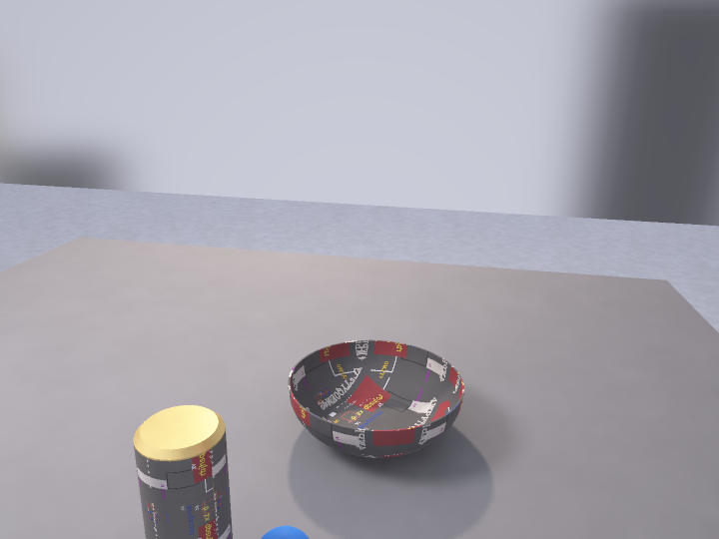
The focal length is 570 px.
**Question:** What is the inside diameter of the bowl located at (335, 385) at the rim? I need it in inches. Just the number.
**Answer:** 6.5

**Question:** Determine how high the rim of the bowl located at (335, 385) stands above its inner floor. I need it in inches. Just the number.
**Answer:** 2.0

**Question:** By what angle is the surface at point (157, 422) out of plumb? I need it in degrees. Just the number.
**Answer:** 90

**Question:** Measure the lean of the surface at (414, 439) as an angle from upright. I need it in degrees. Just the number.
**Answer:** 13

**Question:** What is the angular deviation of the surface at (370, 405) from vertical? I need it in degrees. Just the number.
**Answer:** 90

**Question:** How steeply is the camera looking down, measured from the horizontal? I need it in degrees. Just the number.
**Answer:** 19

